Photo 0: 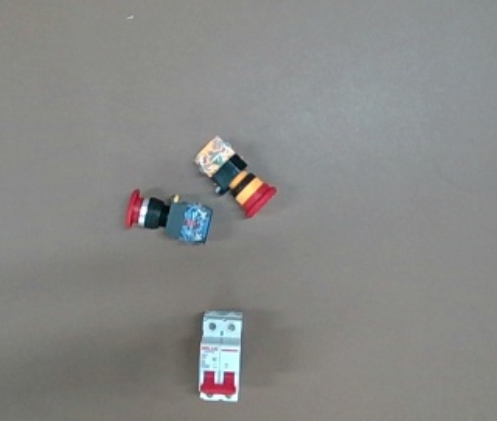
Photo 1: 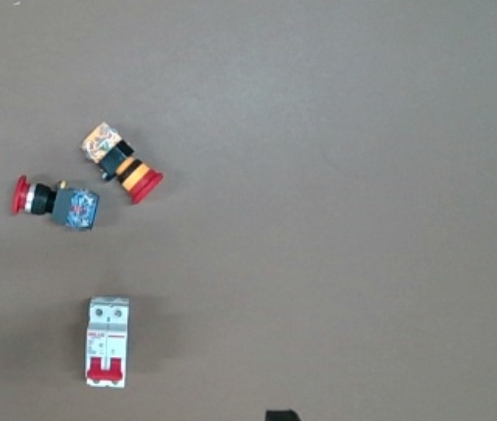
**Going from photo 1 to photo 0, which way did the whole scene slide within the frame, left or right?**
Right

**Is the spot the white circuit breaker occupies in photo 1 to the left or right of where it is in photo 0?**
Left

